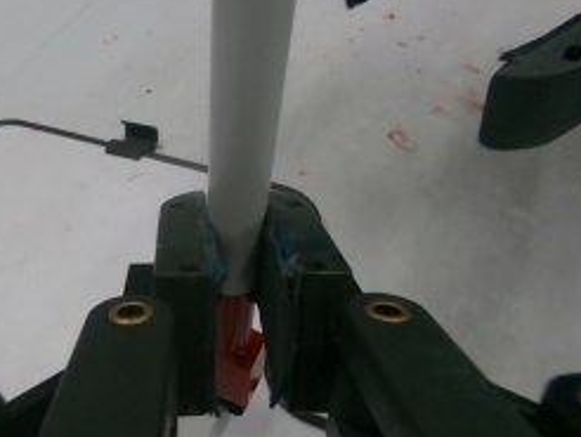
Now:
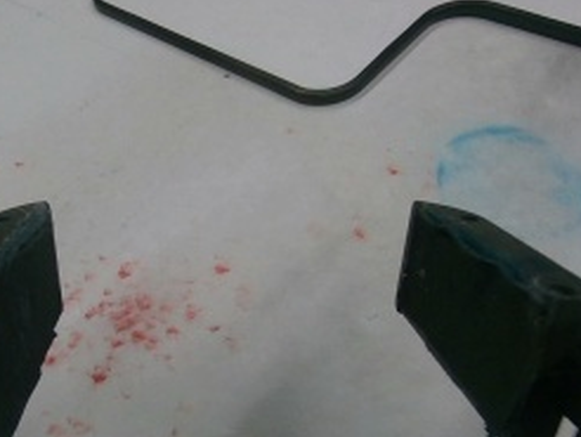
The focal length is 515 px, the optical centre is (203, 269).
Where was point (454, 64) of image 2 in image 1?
out of view
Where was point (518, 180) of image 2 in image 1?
out of view
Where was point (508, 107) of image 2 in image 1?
out of view
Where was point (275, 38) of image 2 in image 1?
out of view
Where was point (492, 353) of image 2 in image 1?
on the gripper
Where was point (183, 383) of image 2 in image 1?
out of view
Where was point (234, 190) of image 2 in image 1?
out of view
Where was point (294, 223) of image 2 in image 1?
out of view
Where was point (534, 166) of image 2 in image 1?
out of view
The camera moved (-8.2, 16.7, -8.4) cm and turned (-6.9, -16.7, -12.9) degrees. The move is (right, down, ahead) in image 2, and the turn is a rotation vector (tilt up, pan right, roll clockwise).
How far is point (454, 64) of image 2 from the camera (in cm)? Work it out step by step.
Same point in image 1: out of view, so can't triangulate
Depth by eye ≈ 19.8 cm
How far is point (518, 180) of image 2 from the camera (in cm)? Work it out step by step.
Same point in image 1: out of view, so can't triangulate
Depth by eye ≈ 16.5 cm
